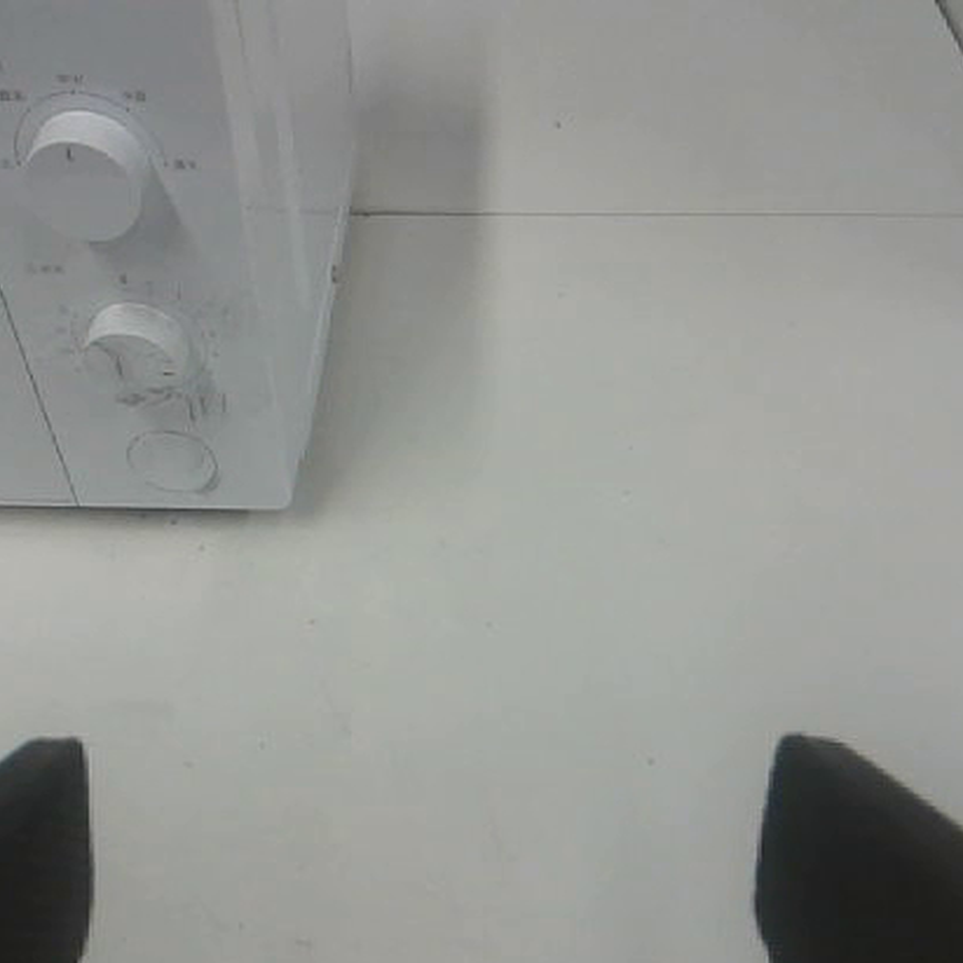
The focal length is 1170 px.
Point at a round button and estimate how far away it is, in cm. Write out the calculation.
Position in the image: (174, 462)
Edges: (130, 461), (214, 461)
Size in pixels = 214 - 130 = 84 px
True size ≈ 3.5 cm
Depth = focal length · true size / size in pixels = 1170 · 3.5 / 84 = 48.8 cm
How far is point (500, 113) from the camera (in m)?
0.740
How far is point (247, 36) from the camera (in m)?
0.383
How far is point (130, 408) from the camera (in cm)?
45.8
